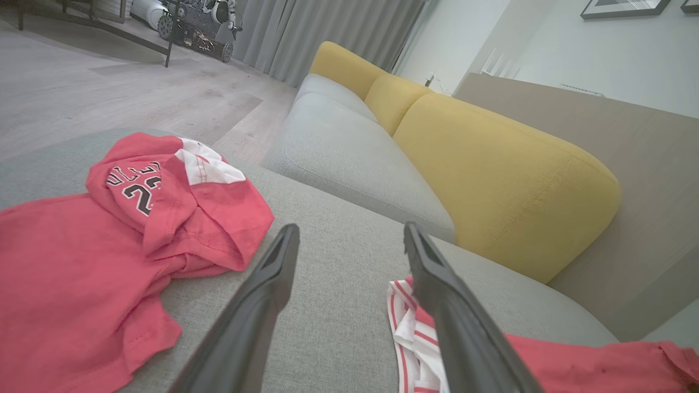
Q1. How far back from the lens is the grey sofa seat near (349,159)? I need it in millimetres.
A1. About 723 millimetres from the camera.

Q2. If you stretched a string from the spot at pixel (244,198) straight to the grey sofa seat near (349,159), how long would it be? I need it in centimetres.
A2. About 46.7 centimetres.

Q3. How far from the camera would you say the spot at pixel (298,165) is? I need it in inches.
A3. Roughly 24.4 inches from the viewpoint.

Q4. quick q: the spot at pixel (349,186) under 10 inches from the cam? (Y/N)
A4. N.

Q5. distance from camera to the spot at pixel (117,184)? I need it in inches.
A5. Maybe 7.5 inches.

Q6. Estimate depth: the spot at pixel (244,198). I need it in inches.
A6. I'd say 11.3 inches.

